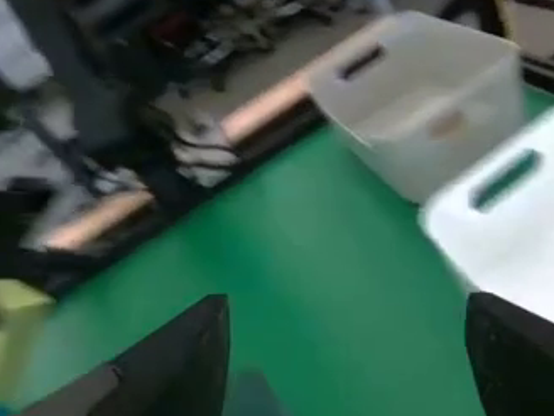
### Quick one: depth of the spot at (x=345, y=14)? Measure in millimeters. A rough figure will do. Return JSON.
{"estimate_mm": 3218}

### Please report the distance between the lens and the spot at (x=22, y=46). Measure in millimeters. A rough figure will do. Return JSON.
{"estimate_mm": 2316}

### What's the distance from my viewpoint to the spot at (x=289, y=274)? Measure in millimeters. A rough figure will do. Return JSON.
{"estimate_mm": 474}

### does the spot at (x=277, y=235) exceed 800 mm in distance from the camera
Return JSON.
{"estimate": false}

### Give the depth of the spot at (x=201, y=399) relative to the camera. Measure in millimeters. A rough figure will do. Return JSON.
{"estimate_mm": 83}

